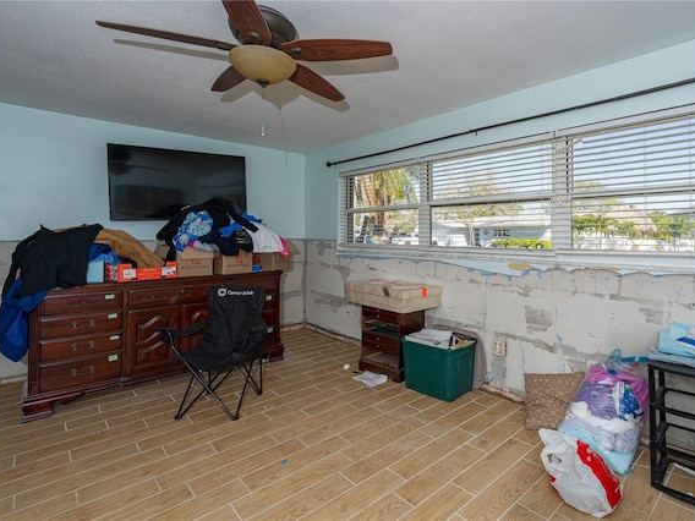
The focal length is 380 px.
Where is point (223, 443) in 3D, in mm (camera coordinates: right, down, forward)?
(-800, 1183, 2516)

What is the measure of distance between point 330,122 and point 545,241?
2343 millimetres

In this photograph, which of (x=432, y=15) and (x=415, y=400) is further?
(x=415, y=400)

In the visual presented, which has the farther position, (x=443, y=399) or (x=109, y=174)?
(x=109, y=174)

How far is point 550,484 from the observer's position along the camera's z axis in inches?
81.0

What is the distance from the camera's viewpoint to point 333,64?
8.61 ft

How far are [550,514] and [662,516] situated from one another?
0.54 metres

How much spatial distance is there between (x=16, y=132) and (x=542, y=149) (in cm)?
457

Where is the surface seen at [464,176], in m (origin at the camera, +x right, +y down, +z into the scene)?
(1.09, -0.78, 3.53)

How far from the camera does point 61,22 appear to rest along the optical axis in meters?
2.19

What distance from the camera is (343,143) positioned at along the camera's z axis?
4.81 metres

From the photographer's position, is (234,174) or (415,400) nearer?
(415,400)

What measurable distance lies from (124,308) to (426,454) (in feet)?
8.62

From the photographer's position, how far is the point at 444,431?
265 cm

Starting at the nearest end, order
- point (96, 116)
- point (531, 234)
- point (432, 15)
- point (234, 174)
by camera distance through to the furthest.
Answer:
point (432, 15)
point (531, 234)
point (96, 116)
point (234, 174)

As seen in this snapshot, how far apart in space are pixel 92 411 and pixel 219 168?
2.76 metres

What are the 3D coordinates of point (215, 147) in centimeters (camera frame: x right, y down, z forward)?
(-160, -138, 475)

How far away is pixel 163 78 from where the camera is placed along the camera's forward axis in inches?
115

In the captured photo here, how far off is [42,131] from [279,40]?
3.00 meters

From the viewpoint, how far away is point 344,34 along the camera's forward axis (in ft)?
7.44

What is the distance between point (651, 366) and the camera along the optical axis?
2.06 m

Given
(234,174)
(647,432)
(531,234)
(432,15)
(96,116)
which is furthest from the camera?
(234,174)

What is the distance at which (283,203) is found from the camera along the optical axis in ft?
17.5
